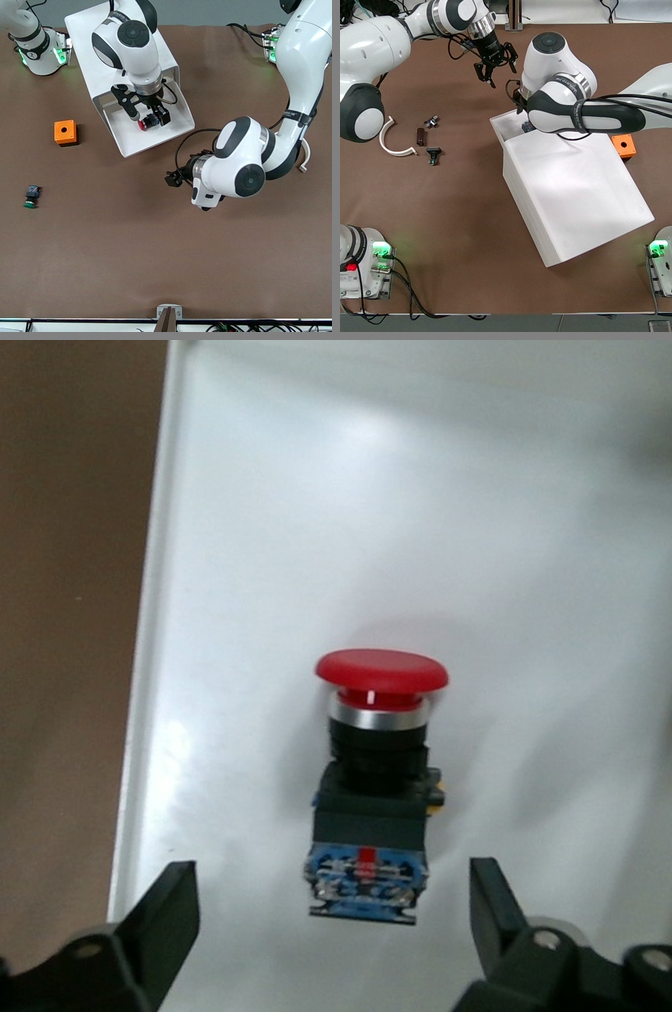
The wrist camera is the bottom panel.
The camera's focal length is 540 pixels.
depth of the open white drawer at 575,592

It's about 19.1cm away.

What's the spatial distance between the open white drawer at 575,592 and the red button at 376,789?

That's roughly 10.1cm.

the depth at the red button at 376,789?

17.3cm, roughly.

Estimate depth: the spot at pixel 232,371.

I'd estimate 19.0cm.

